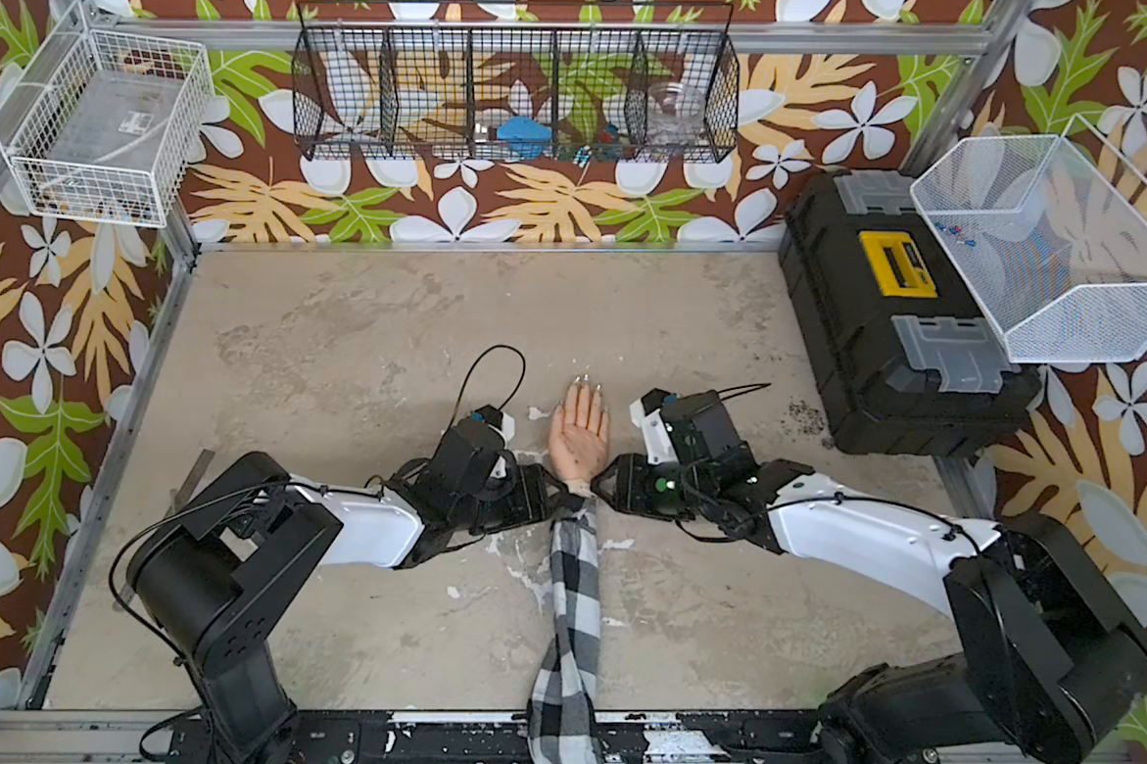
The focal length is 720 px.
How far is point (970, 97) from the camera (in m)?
1.012
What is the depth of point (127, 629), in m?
0.853
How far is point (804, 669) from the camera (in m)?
0.822
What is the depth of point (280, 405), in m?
1.036
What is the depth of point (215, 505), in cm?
48.9
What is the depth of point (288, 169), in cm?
115.3
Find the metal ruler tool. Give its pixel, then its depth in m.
(181, 497), 0.950 m
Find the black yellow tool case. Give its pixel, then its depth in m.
(904, 358), 0.869 m
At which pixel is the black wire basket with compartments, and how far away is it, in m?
(448, 80), 1.002 m
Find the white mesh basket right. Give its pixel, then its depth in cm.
(1063, 251), 84.5 cm
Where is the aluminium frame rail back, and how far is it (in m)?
(247, 35), 0.937 m
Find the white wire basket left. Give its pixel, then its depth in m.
(103, 125), 0.869 m
